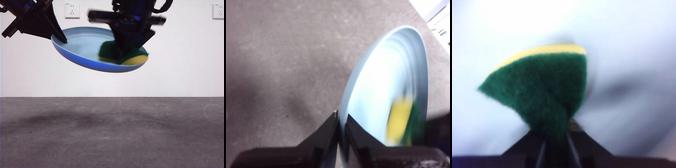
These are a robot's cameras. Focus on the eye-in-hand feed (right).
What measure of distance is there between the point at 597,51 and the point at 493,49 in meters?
0.070

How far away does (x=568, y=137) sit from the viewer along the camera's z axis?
3.83 inches

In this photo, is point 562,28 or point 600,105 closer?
point 562,28

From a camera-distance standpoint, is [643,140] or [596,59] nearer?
[596,59]

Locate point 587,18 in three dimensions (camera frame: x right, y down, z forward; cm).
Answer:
(1.5, -4.2, 12.8)

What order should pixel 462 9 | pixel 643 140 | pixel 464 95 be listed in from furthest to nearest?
pixel 643 140
pixel 464 95
pixel 462 9

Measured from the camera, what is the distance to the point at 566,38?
0.132 m

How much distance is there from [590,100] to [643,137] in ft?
0.186

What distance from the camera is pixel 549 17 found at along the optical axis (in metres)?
0.127

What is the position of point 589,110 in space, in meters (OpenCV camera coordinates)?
(0.020, 0.020, 0.156)

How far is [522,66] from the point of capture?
0.120 metres

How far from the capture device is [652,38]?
5.37 inches

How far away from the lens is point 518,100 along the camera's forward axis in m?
0.111

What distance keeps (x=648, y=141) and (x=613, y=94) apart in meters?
0.055

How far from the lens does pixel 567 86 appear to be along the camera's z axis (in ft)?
0.407

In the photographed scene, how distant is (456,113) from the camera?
0.150 m

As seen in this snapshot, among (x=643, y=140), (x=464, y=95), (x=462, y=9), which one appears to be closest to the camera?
(x=462, y=9)

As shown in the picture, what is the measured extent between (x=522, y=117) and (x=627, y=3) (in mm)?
93

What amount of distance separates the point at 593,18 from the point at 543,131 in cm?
7.8

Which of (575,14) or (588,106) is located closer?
(575,14)

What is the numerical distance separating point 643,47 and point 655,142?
0.082 metres

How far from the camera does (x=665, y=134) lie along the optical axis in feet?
0.555

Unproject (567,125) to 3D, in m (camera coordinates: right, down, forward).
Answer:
(0.002, 0.023, 0.113)
